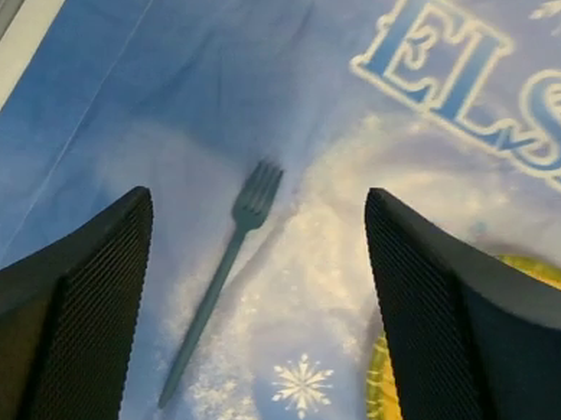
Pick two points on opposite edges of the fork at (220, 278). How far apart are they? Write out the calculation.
Real size ≈ 17.1 cm
Edges: (168, 402), (270, 163)
Apparent size = √((270 − 168)² + (402 − 163)²) = 260 px
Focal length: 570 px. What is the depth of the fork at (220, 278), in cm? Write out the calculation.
Distance = focal length × real size ÷ apparent size = 570 × 17.1 ÷ 260 = 37.5 cm
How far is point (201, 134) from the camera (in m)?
0.379
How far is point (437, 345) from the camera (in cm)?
9.3
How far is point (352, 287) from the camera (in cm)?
38.3
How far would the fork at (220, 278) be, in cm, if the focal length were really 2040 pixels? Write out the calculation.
Distance = focal length × real size ÷ apparent size = 2040 × 17.1 ÷ 260 = 134.2 cm
